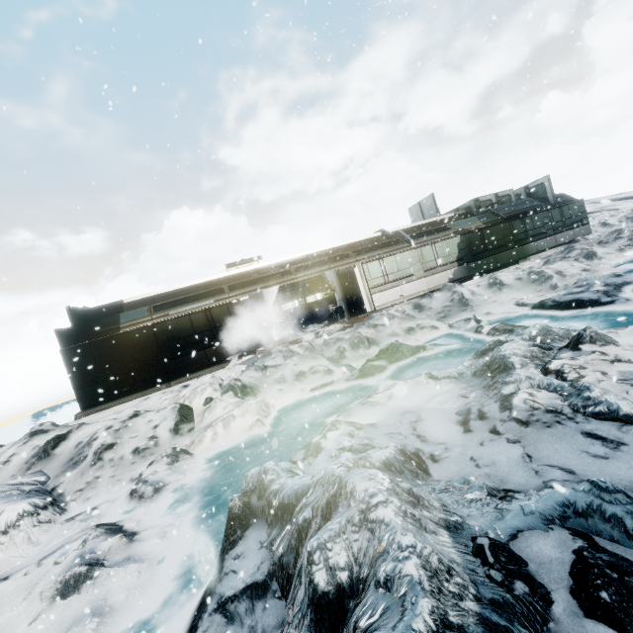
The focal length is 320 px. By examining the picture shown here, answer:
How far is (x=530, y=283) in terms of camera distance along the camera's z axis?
46.3 ft

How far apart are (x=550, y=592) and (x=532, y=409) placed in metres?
3.11

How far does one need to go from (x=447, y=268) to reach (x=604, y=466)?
16727 millimetres

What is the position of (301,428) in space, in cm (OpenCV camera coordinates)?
(-38, 277, 780)

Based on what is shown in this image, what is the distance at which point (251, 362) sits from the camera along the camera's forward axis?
44.8ft

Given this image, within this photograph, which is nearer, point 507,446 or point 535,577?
point 535,577

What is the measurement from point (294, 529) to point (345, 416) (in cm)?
384

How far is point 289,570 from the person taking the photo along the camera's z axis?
307cm

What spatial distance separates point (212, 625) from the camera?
9.49 ft

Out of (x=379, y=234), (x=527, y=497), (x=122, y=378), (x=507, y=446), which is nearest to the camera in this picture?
(x=527, y=497)

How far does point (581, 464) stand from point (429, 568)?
2.81 metres

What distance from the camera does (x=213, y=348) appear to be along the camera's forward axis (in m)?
14.9

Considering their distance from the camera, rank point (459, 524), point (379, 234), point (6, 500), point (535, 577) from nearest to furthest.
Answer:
point (535, 577), point (459, 524), point (6, 500), point (379, 234)

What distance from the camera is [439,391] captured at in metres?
6.95

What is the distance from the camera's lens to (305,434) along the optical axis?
24.0 feet

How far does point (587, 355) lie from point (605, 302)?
5254 millimetres

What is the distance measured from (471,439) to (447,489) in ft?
4.82

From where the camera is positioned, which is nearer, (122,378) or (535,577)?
(535,577)

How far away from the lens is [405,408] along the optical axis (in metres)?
6.48

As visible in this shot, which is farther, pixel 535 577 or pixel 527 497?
pixel 527 497

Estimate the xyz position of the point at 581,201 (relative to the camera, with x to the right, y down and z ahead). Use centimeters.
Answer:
(1865, -812, 2231)

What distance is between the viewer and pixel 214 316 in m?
14.9

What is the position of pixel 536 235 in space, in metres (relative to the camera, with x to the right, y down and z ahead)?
(14.59, -5.34, 20.98)
